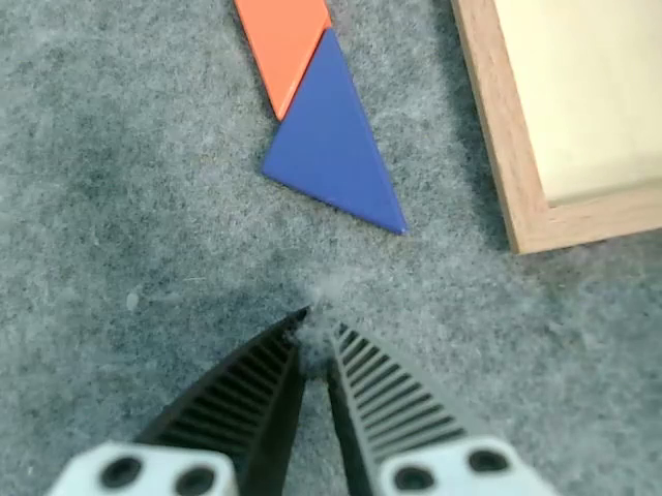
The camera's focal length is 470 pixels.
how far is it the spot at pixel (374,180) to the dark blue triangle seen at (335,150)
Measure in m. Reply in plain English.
A string stretched from the spot at pixel (374,180) to the dark blue triangle seen at (335,150) would measure 0.015 metres.
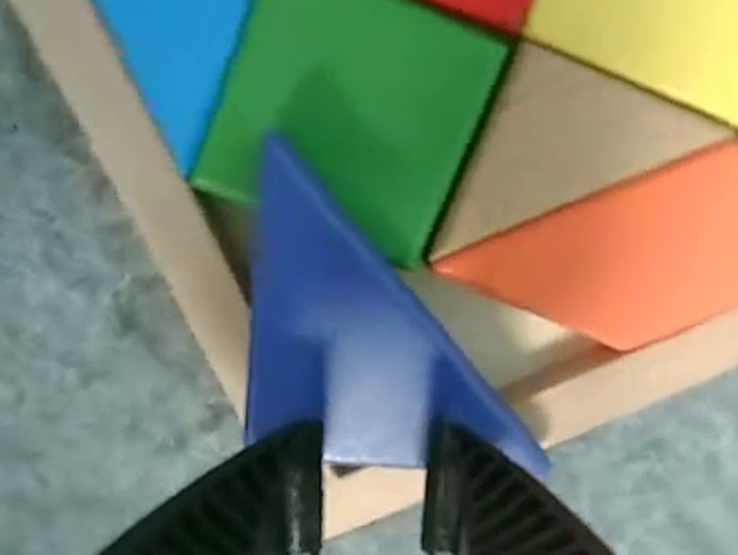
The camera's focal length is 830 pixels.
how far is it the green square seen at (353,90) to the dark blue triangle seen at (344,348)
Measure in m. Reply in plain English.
A string stretched from the green square seen at (353,90) to the dark blue triangle seen at (344,348) would measure 0.038 metres.
